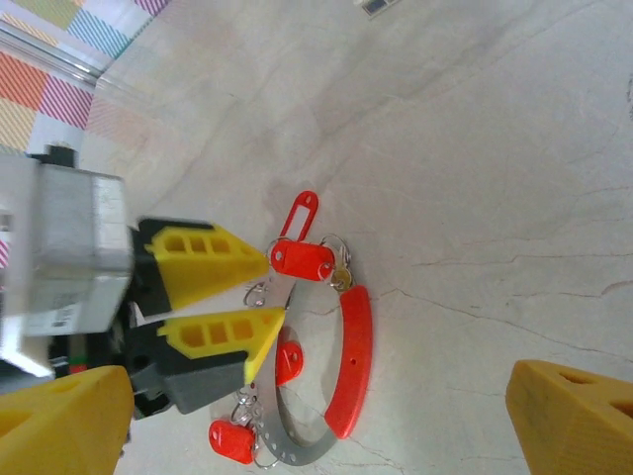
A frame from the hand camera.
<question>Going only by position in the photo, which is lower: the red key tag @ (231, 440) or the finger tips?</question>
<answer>the red key tag @ (231, 440)</answer>
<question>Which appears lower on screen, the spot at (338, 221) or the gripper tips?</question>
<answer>the gripper tips</answer>
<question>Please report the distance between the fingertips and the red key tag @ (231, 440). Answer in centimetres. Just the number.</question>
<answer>20.2</answer>
